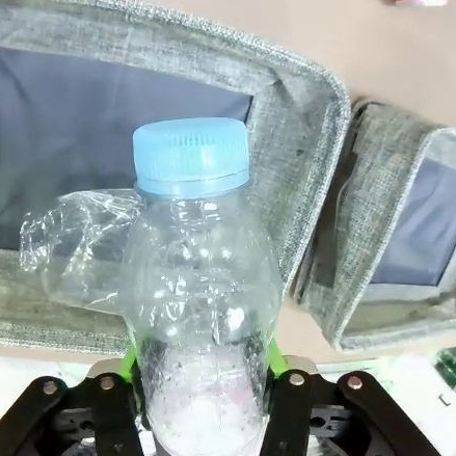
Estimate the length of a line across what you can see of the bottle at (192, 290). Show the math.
Actual size ≈ 4.8 cm
Edges: (118, 290), (279, 290)
Size in the image = 279 - 118 = 161 px
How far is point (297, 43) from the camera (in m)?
0.26
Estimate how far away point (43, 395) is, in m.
0.10
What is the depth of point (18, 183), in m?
0.26
